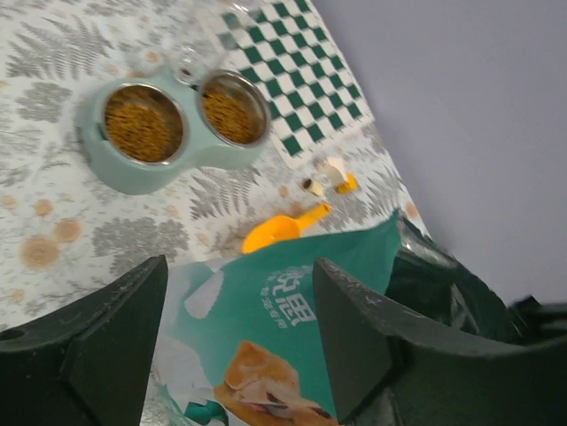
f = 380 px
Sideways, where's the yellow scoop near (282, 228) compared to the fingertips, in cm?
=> 6.1 right
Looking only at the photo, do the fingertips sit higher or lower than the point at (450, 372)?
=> higher
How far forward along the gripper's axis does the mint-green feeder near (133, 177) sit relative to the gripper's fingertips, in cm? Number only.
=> 27.5
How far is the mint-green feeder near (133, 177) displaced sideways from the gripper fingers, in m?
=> 0.141 left
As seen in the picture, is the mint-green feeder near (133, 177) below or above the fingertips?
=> above
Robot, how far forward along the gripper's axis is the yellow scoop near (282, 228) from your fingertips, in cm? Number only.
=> 28.2
